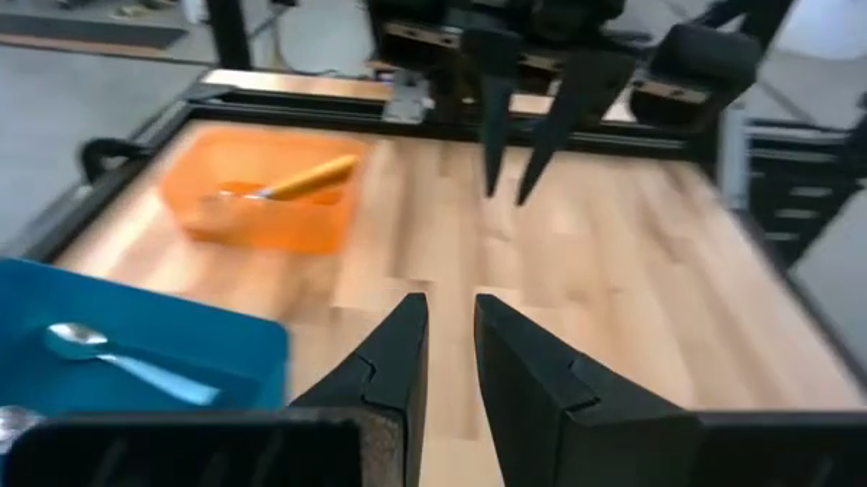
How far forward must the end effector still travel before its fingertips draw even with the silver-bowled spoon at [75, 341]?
21.4 centimeters.

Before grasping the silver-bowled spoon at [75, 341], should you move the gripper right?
No.

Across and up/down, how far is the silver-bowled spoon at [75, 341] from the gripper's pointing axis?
Left: 27.2 centimeters / down: 15.0 centimeters.

